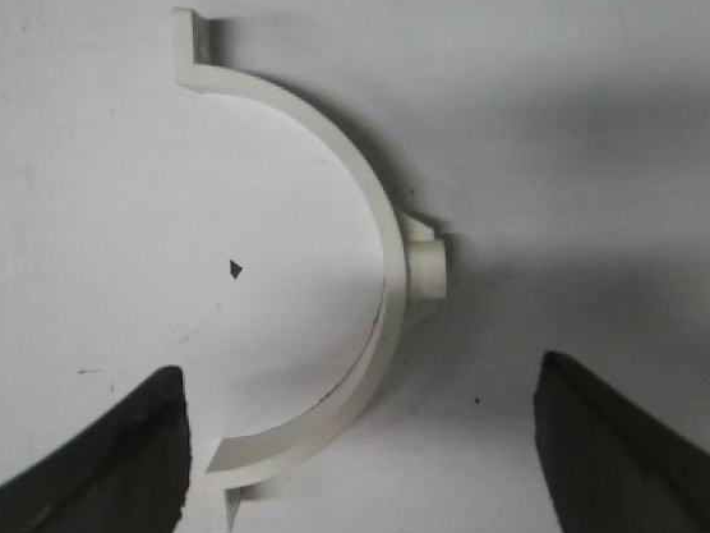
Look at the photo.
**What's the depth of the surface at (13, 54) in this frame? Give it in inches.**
Approx. 7.5 inches.

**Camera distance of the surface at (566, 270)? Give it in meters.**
Approx. 0.199 meters.

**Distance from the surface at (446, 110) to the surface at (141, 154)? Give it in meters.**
Approx. 0.095 meters.

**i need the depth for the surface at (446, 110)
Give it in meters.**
Approx. 0.191 meters.

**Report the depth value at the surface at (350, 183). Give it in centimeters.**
Approx. 19.4 centimeters.

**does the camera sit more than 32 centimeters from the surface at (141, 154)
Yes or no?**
No.

